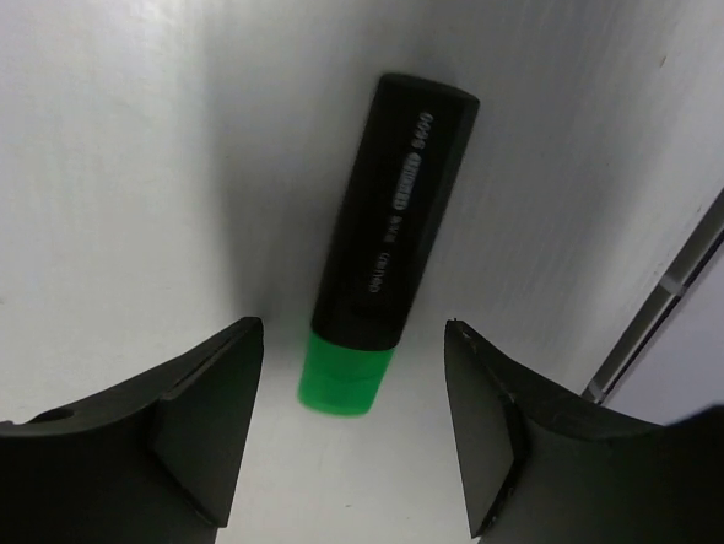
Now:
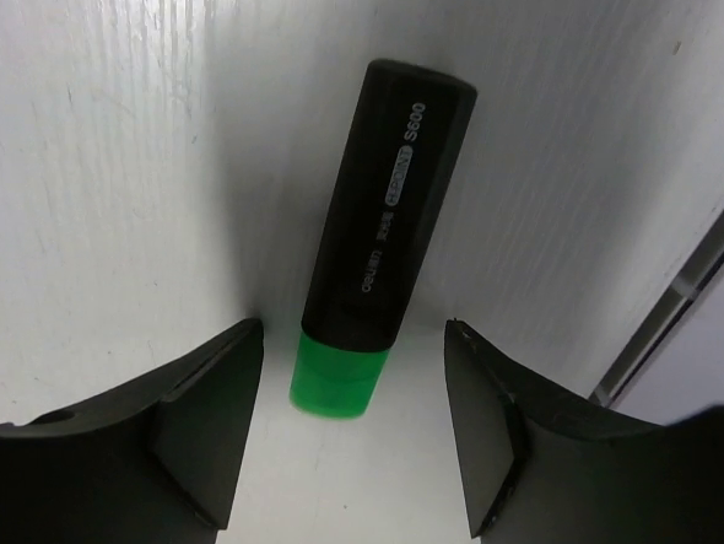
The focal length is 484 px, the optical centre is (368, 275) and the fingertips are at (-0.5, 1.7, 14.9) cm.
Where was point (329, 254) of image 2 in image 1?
[339, 257]
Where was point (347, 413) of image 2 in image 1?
[353, 411]
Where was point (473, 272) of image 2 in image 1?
[473, 273]
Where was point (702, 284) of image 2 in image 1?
[689, 281]
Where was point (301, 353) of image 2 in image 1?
[310, 352]
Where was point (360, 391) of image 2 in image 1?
[365, 389]
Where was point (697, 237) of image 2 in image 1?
[684, 236]
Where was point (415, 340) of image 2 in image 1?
[418, 339]
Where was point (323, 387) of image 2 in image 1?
[328, 385]
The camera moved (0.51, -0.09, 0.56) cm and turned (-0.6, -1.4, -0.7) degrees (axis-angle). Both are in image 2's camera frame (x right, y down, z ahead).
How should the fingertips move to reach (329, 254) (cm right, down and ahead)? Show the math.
Same point in image 1: (339, 257)
Lens distortion: small
Without the rotation = (339, 257) rotated by (0.6, 1.4, 0.7) degrees = (351, 252)
Parallax in x = 351 - 329 = 22 px
Pixels from centre = 351 - 368 = -17 px
Depth = (focal length * move right - pixels from centre * move ahead) / parallax = (484 * 0.51 - (-17) * 0.56) / 22 = (246.84 - (-9.52)) / 22 = 256.36 / 22 = 11.7 cm
Right of the camera = (x - centre x) * depth / focal length = (329 - 368) * 11.7 / 484 = -0.9 cm
Down from the camera = (y - centre y) * depth / focal length = (254 - 275) * 11.7 / 484 = -0.5 cm
From the fingertips = (right, down, depth) - fingertips = (-0.9, -0.5, 11.7) - (-0.5, 1.7, 14.9) = (-0.4, -2.2, -3.2) cm
Would the fingertips close on that exact spot? no
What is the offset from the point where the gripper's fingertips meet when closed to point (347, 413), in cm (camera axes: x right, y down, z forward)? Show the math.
Same point in image 1: (353, 411)
Lens distortion: small
Without the rotation = (353, 411) rotated by (0.6, 1.4, 0.7) degrees = (363, 405)
Parallax in x = 363 - 347 = 16 px
Pixels from centre = 363 - 368 = -5 px
Depth = (focal length * move right - pixels from centre * move ahead) / parallax = (484 * 0.51 - (-5) * 0.56) / 16 = (246.84 - (-2.8)) / 16 = 249.64 / 16 = 15.6 cm
Right of the camera = (x - centre x) * depth / focal length = (347 - 368) * 15.6 / 484 = -0.7 cm
Down from the camera = (y - centre y) * depth / focal length = (413 - 275) * 15.6 / 484 = 4.4 cm
From the fingertips = (right, down, depth) - fingertips = (-0.7, 4.4, 15.6) - (-0.5, 1.7, 14.9) = (-0.2, 2.7, 0.7) cm
Would the fingertips close on that exact spot? no
